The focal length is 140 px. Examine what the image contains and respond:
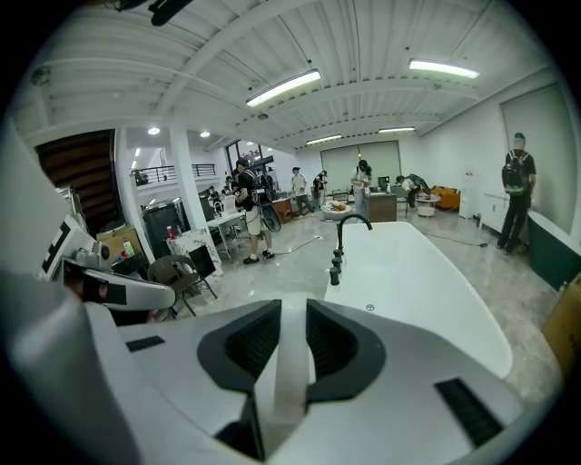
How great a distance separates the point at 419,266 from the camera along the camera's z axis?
821mm

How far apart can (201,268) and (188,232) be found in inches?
24.25

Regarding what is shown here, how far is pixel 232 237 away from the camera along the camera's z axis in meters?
2.741

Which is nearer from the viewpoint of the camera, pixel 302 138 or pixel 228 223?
pixel 228 223

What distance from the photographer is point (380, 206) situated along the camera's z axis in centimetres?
198.6

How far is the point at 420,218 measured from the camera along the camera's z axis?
256.9 cm

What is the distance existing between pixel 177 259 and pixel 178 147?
174.6 cm

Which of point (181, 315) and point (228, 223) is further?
point (228, 223)

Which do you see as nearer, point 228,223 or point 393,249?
point 393,249

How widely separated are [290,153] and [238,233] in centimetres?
409.6

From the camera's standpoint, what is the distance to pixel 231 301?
4.525ft

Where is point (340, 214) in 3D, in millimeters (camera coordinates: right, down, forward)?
(1260, -484, 3507)

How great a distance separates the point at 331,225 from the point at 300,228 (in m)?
0.777

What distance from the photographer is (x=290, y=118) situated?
2930 millimetres

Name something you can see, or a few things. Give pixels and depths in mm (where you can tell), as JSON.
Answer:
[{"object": "distance", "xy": [254, 213], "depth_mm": 1958}, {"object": "bathtub", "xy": [437, 299]}]

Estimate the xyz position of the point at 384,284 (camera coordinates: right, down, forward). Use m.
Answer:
(0.814, 0.462, 1.053)

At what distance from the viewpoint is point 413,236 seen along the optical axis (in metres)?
0.971

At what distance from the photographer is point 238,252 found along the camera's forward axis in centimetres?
264.9
